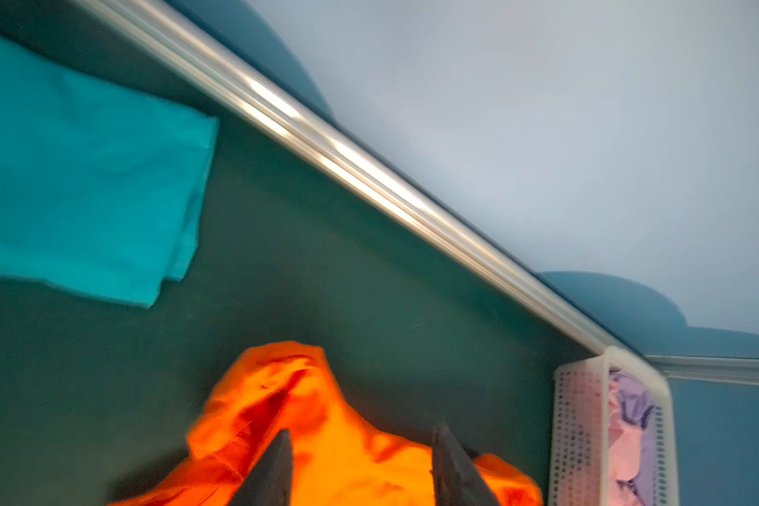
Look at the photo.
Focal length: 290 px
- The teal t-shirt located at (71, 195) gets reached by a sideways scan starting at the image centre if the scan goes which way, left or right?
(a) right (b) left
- b
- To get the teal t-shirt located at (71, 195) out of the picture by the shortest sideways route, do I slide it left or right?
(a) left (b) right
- a
